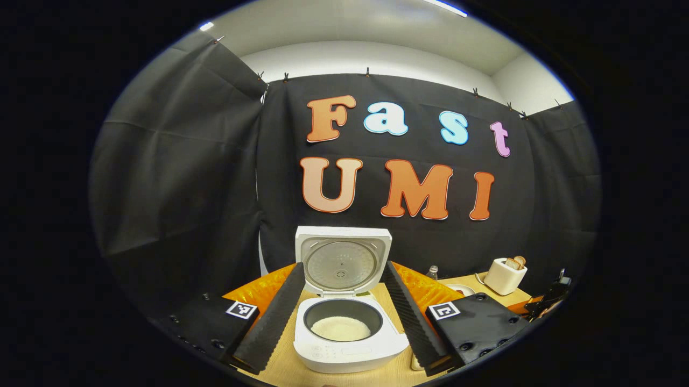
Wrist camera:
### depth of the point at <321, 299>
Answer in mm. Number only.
401

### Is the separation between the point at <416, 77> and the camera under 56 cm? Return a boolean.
False

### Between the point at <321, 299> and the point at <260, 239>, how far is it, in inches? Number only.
27.3

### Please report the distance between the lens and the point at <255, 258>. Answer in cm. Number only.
86.1

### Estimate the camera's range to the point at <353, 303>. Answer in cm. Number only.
38.7

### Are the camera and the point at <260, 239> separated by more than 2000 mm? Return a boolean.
False

